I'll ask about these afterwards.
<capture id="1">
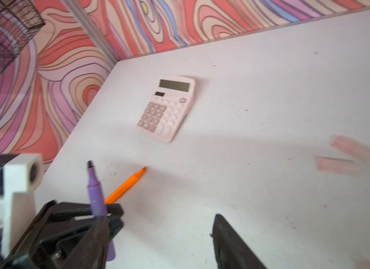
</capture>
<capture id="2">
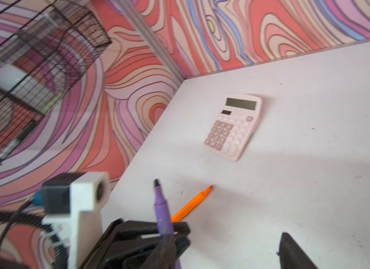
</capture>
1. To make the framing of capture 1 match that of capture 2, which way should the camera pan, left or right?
left
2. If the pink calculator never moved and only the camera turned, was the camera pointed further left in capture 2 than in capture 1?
yes
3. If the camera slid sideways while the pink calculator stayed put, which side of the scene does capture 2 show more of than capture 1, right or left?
left
